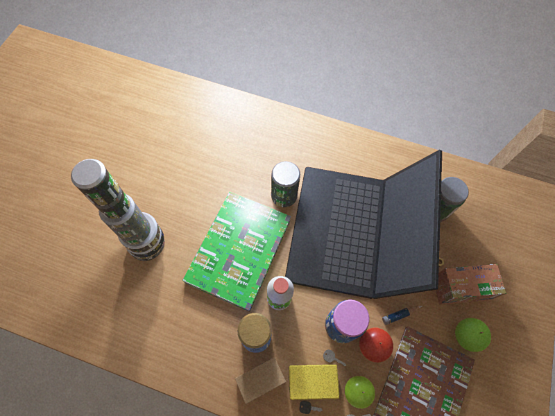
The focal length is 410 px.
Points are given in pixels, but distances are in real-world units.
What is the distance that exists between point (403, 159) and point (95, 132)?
32.51 inches

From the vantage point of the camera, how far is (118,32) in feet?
7.741

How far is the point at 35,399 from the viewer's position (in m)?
1.592

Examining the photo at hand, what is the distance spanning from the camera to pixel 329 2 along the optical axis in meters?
2.494

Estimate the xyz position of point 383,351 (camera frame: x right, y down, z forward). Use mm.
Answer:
(216, 292, 823)

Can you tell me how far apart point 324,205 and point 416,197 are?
0.725 ft

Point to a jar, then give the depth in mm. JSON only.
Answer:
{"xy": [347, 321], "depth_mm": 787}

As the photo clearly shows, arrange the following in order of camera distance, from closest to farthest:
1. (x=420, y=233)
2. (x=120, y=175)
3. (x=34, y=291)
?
(x=420, y=233) < (x=34, y=291) < (x=120, y=175)

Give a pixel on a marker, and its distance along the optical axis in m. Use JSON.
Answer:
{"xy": [399, 315], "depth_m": 0.895}

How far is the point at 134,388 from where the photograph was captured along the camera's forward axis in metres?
1.615

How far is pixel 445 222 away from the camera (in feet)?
3.295

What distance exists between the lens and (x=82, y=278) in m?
0.931

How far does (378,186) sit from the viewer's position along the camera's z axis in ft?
3.367

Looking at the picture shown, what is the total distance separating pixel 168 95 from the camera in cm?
114.1

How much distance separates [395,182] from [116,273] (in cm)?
69.2

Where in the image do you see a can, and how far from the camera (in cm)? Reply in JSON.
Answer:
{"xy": [285, 184], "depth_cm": 90.1}

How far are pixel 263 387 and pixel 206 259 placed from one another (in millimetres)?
299

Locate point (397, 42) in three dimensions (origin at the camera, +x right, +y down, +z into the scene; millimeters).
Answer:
(705, -969, 2374)

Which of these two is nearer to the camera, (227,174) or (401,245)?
(401,245)

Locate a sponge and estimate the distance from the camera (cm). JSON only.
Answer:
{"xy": [313, 382], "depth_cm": 82.4}

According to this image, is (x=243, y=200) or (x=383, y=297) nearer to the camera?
(x=383, y=297)
